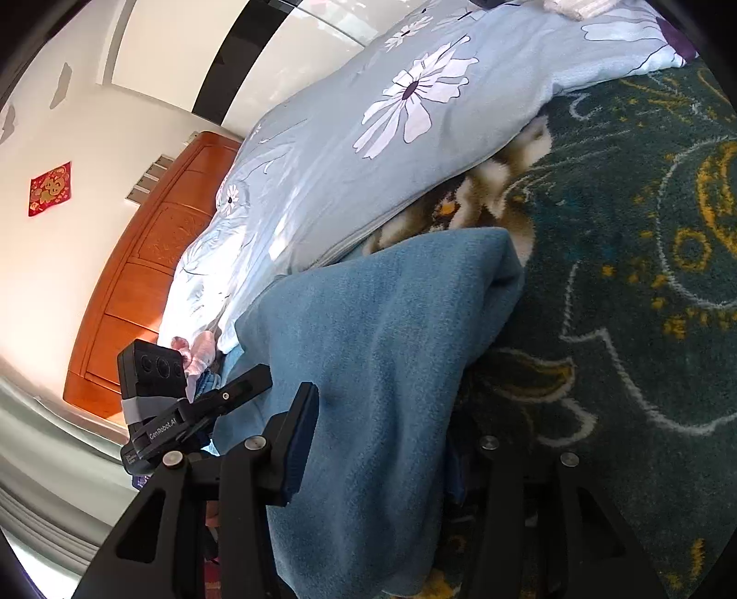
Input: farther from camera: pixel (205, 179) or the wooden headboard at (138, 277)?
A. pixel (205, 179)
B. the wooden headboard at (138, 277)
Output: A. pixel (205, 179)
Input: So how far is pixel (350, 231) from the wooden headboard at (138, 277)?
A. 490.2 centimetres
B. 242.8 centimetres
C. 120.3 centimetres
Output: C. 120.3 centimetres
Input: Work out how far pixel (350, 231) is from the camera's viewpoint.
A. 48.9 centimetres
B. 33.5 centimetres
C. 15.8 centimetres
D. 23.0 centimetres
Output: D. 23.0 centimetres
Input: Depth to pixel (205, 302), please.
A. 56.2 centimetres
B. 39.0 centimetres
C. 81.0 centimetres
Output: C. 81.0 centimetres
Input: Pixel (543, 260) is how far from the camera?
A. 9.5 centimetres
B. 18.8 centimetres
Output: A. 9.5 centimetres
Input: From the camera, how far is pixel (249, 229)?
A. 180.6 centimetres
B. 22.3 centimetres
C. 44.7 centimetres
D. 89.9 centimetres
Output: D. 89.9 centimetres
